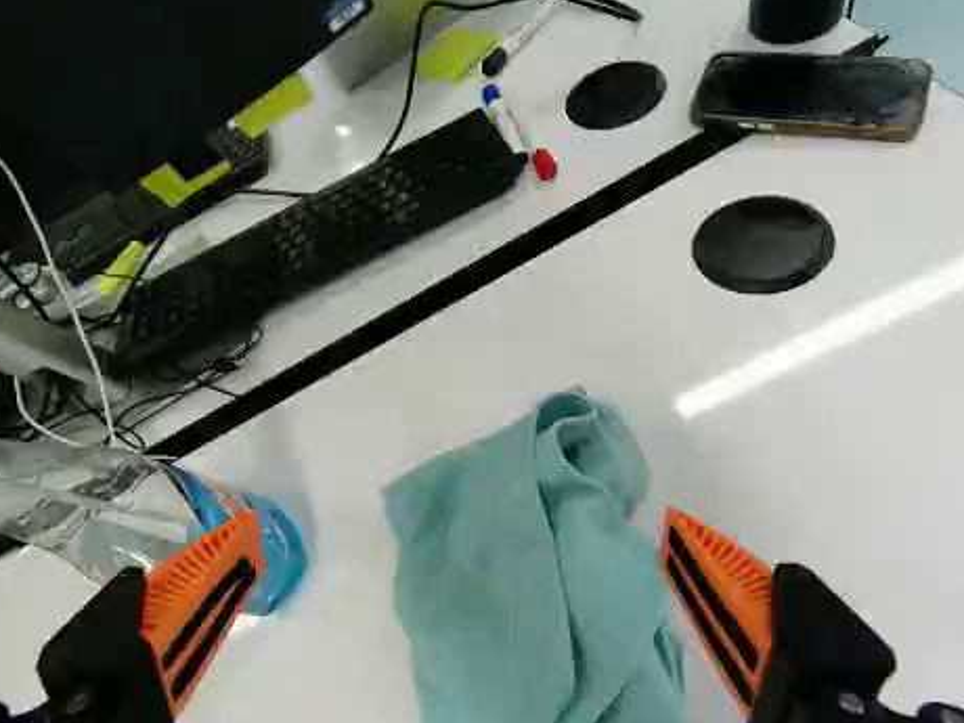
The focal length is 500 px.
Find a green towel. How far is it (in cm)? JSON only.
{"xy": [531, 600], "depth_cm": 26.5}
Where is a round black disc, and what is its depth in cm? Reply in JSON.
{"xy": [763, 244], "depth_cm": 36.3}
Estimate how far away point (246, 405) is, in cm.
47.2
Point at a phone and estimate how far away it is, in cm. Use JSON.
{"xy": [778, 93], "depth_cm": 39.8}
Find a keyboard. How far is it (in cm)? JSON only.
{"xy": [187, 317], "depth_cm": 48.7}
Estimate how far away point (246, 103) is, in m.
0.417
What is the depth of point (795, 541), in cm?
28.2
